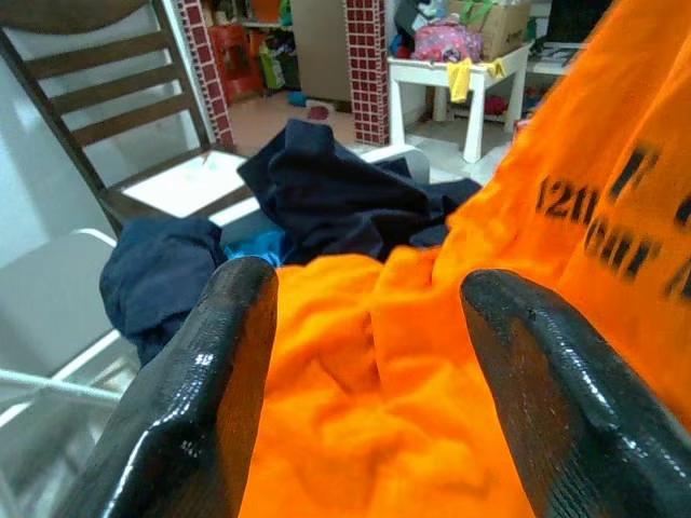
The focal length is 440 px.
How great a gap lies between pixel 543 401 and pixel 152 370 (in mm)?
59

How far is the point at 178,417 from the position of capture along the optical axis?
0.184 feet

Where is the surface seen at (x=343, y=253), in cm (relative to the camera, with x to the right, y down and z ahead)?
(-0.5, -0.5, 37.1)

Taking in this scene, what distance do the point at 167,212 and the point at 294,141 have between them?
673 millimetres

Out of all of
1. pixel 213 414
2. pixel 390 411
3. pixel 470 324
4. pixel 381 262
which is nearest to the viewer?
pixel 213 414

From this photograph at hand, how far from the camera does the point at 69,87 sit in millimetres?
1037

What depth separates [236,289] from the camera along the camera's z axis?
81 mm

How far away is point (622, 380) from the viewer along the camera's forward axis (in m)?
0.061

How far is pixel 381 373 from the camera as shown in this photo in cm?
24.6

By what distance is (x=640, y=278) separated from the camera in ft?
0.674

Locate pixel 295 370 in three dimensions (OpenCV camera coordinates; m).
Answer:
(-0.029, 0.061, 0.238)

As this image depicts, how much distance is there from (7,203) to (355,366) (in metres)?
1.115

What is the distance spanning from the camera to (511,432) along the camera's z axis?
3.24 inches

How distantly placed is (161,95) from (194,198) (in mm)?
400

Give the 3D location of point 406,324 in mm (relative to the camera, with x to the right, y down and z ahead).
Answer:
(33, 38, 256)

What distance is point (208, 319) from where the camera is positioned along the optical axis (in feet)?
0.229

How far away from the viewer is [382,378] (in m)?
0.245

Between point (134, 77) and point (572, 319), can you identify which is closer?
point (572, 319)

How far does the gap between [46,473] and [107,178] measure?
0.700 m

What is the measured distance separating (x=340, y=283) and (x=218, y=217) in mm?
224

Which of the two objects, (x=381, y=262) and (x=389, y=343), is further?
(x=381, y=262)

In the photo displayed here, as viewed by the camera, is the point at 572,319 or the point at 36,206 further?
the point at 36,206

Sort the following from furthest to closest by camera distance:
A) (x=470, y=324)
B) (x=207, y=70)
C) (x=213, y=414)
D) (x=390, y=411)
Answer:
(x=207, y=70), (x=390, y=411), (x=470, y=324), (x=213, y=414)
